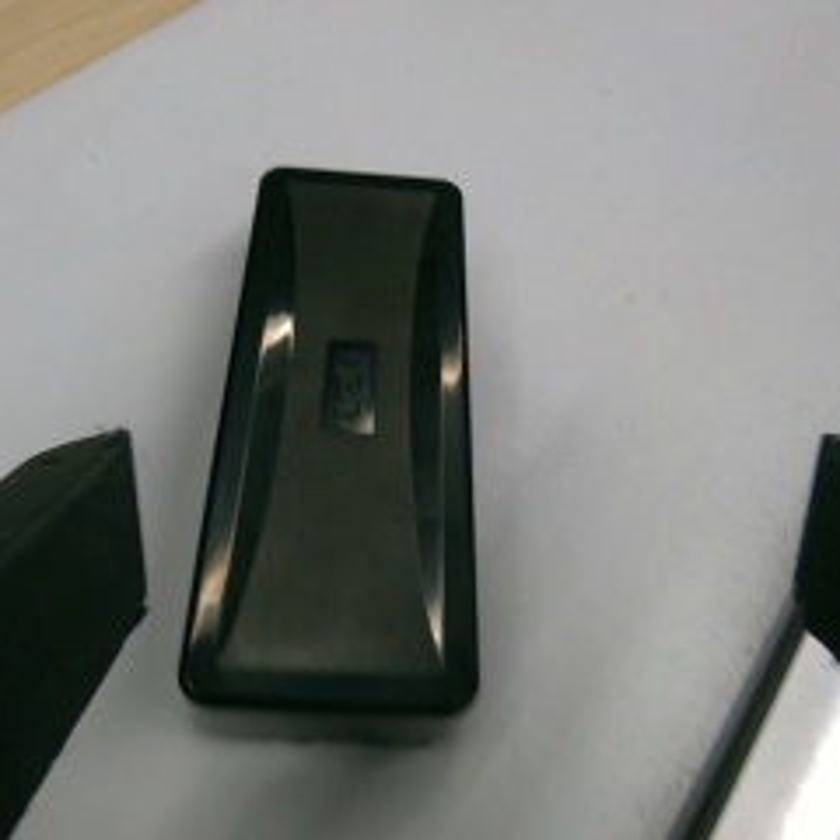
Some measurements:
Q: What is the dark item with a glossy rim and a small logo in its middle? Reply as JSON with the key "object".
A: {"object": "whiteboard eraser"}
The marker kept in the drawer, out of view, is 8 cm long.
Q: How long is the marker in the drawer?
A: The marker in the drawer is 8 cm long.
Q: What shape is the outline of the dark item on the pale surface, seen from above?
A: Rectangle with rounded corners
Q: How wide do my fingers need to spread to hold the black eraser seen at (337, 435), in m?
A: 0.048
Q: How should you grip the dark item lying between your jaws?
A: Across its narrow waist, gently
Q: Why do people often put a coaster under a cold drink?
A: A coaster keeps condensation from leaving water marks on the table.
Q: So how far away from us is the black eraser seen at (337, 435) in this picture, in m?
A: 0.146
